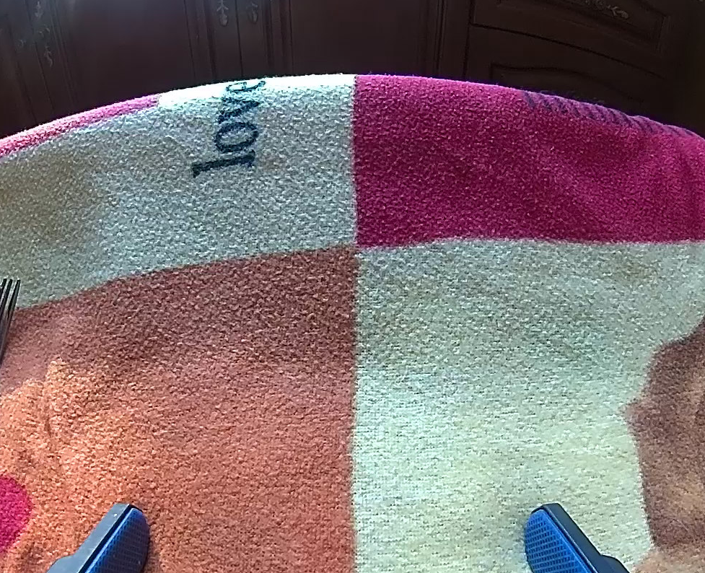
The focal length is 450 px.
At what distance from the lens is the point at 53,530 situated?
0.091m

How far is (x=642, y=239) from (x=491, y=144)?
0.076 m

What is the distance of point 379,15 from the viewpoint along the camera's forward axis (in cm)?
70.5

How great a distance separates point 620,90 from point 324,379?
38.57 inches

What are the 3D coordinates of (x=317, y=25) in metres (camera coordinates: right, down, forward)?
(-0.055, -0.484, 0.714)

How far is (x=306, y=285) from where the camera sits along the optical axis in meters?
0.150

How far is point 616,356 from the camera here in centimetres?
13.8

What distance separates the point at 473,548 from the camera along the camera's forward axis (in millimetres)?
95

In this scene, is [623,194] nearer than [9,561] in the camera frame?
No

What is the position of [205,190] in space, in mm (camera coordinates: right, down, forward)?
(-55, -39, 163)

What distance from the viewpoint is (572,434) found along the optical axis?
4.71 inches

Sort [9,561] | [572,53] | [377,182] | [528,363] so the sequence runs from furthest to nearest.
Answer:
[572,53], [377,182], [528,363], [9,561]

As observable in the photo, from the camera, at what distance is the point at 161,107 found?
0.576 feet

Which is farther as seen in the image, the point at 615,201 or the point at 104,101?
the point at 104,101

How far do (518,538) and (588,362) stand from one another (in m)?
0.067

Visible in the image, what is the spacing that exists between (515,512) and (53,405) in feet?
0.480

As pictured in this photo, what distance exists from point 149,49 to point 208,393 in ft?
2.732

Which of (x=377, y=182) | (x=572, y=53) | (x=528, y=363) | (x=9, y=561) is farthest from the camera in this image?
(x=572, y=53)

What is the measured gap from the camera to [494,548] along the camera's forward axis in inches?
3.74

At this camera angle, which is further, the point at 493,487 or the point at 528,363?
the point at 528,363

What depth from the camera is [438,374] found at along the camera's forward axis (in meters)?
0.134

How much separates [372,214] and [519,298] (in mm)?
60

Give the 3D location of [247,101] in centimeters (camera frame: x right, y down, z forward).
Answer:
(-4.3, -8.2, 17.7)
